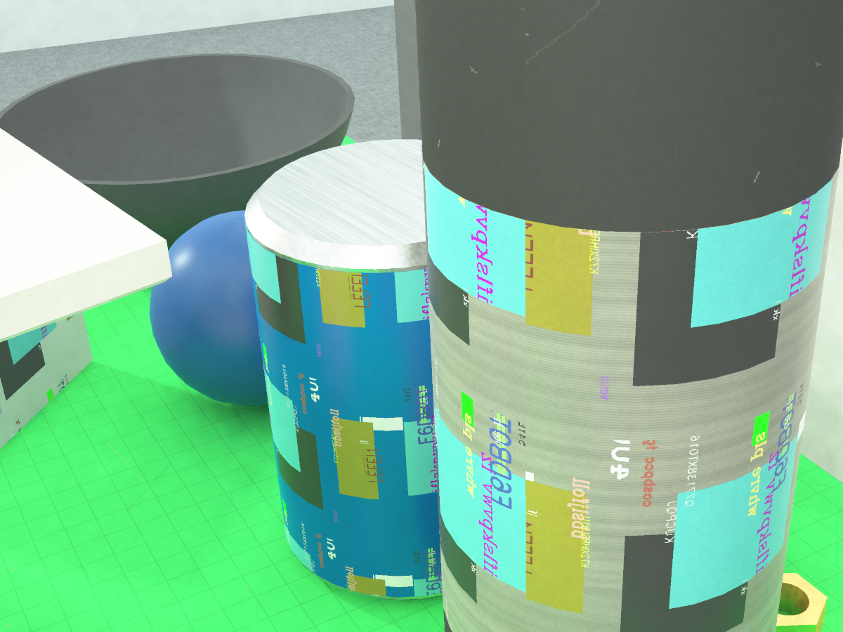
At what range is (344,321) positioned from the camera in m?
0.290

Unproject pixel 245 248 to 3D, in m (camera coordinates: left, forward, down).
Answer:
(0.056, 0.390, -0.022)

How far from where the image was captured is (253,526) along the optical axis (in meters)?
0.368

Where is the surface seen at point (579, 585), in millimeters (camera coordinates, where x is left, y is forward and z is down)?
(-30, 233, 51)

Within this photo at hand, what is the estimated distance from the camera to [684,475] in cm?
21.8

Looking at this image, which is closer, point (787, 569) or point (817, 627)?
point (817, 627)

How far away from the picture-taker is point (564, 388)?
21.2 centimetres

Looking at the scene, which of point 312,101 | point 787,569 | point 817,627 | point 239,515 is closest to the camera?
point 817,627

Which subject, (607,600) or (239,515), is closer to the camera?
(607,600)

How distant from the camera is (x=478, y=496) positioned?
0.238 m

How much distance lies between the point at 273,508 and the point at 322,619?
52 mm

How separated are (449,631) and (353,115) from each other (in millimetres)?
2695

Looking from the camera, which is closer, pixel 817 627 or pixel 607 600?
pixel 607 600

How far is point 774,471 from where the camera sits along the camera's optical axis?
0.230 meters

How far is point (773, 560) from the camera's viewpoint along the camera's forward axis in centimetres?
24.6

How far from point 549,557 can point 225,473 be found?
0.597 feet

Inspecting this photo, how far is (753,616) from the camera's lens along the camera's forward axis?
248mm

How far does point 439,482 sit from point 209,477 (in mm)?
152

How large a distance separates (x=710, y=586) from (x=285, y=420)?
0.420 ft

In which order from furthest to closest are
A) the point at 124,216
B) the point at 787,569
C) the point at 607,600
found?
the point at 787,569, the point at 607,600, the point at 124,216

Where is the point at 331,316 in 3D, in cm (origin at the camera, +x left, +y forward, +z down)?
(2.1, 29.1, 0.0)

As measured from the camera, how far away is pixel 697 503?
0.729 feet
